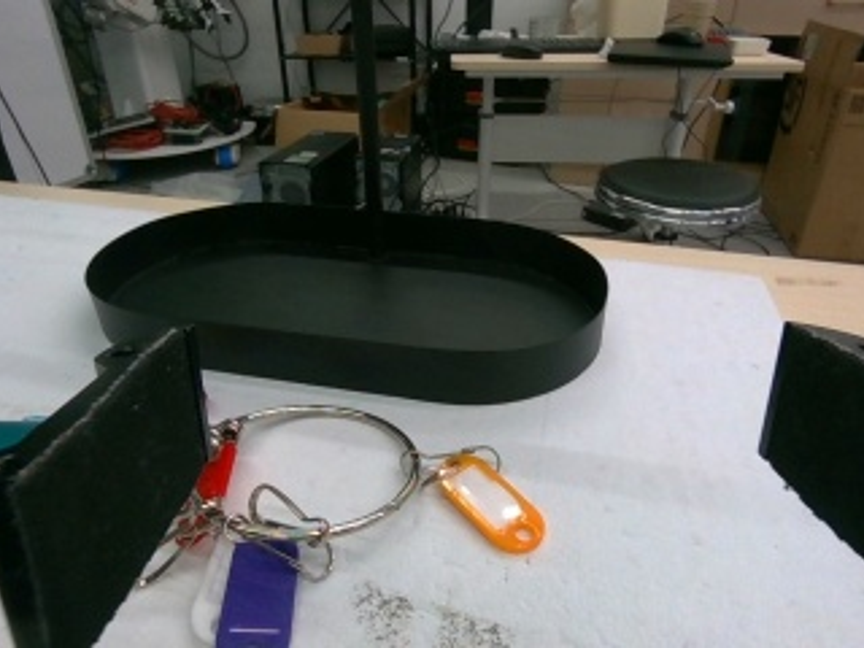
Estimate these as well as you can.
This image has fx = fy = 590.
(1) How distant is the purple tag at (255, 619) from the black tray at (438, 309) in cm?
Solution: 20.5 centimeters
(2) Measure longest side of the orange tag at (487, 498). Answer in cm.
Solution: 4.7 centimeters
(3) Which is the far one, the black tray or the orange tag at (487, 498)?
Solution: the black tray
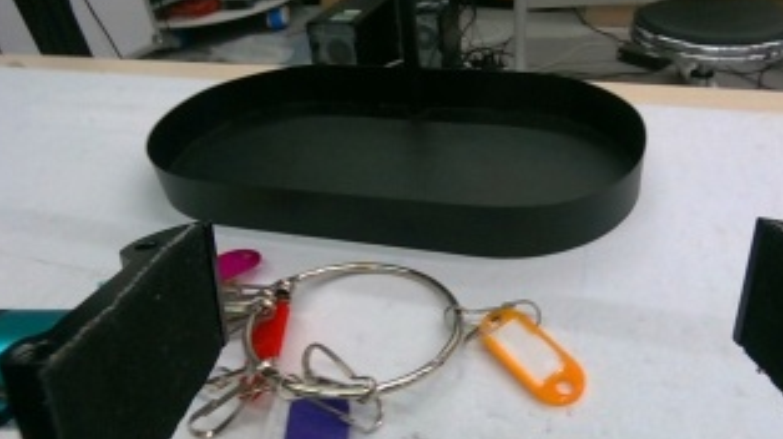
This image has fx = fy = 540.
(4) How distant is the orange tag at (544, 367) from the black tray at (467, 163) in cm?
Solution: 15.6 centimeters
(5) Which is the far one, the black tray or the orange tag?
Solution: the black tray
